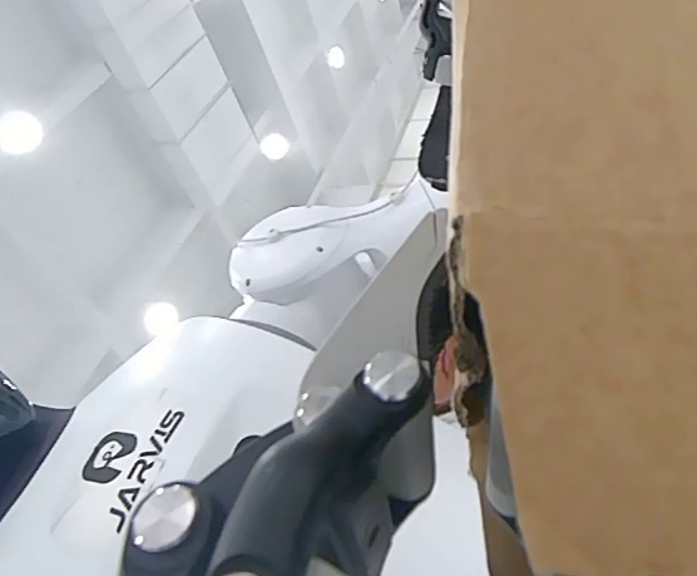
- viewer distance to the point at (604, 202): 6.5 centimetres.
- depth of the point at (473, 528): 39.4 centimetres.
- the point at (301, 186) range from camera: 581.2 centimetres.
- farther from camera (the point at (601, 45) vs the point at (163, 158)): The point at (163, 158).
